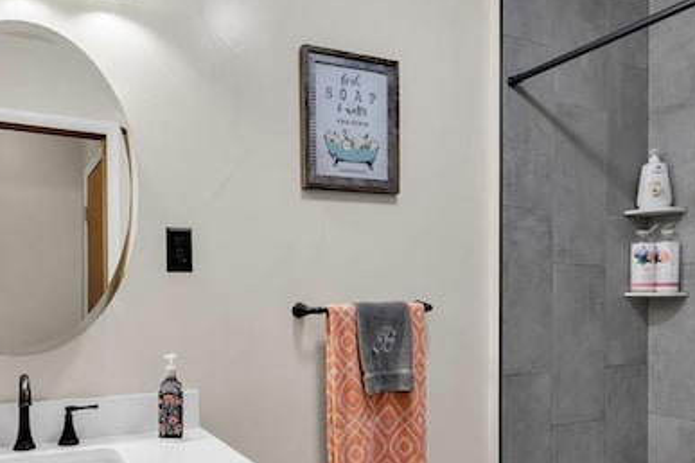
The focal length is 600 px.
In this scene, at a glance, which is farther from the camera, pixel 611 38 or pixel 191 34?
pixel 611 38

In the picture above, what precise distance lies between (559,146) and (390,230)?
86cm

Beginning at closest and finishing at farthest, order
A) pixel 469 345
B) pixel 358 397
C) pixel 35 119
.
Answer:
pixel 35 119, pixel 358 397, pixel 469 345

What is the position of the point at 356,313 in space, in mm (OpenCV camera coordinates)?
(24, 268, 1954)

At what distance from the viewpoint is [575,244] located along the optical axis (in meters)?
2.59

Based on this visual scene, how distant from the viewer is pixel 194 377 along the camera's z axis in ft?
5.66

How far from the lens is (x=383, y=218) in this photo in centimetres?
215

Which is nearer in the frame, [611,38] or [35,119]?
[35,119]

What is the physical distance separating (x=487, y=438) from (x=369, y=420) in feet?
2.06

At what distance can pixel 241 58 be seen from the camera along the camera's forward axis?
1.90m

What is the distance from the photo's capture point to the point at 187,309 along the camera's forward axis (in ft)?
5.69

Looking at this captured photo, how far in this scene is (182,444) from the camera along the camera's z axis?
4.89ft

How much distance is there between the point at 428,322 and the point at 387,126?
72 centimetres

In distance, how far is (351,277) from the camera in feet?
6.76

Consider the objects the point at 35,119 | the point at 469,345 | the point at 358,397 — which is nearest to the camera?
the point at 35,119

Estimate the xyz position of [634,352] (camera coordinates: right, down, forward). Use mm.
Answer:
(1217, 533, 2746)

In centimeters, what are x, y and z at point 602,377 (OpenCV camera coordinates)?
(104, 62, 262)

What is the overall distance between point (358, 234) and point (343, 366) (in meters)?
0.46

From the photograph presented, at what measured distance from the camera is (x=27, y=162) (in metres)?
1.52

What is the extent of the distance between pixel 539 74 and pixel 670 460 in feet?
5.57

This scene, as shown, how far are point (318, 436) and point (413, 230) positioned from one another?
0.81m

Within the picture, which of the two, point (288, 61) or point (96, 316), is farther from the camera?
point (288, 61)

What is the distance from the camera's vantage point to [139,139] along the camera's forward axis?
1.70m
